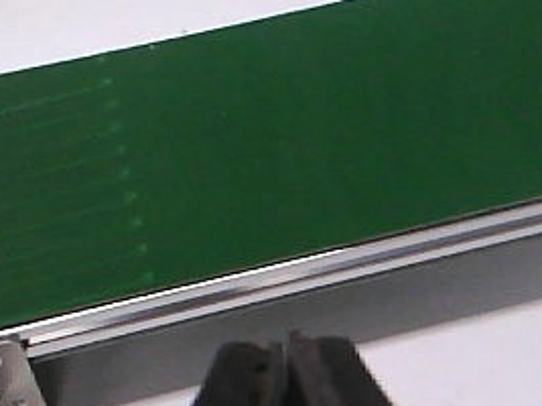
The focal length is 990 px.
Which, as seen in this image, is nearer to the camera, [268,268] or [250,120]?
[268,268]

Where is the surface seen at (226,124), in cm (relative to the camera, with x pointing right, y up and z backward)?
(-2.0, 3.5, -44.1)

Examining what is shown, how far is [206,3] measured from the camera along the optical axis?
1.997 feet

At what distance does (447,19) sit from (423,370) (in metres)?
0.17

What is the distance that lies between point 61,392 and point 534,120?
237 mm

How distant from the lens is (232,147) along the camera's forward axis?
0.43 meters

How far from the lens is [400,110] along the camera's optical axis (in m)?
0.44

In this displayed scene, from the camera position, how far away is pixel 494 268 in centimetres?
46.6

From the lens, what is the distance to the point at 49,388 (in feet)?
1.43

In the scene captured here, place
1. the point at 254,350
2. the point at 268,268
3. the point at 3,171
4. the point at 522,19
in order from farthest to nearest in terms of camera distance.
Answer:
1. the point at 522,19
2. the point at 3,171
3. the point at 268,268
4. the point at 254,350

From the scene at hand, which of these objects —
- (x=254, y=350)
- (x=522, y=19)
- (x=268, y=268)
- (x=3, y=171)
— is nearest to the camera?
(x=254, y=350)

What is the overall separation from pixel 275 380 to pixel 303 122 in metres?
0.34

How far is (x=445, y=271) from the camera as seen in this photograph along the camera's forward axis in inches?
18.41

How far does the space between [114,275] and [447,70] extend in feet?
0.58

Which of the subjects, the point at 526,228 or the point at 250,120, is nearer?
the point at 526,228

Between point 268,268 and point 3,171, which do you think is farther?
point 3,171

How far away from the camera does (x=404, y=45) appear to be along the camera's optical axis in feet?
1.52

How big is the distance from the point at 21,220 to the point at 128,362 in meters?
0.08

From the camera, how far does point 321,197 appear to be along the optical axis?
0.41 m

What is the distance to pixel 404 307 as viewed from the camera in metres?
0.46

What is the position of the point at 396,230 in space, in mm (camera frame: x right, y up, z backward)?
(50, -11, -395)

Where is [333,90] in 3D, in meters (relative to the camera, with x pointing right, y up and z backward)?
(0.029, 0.051, -0.450)
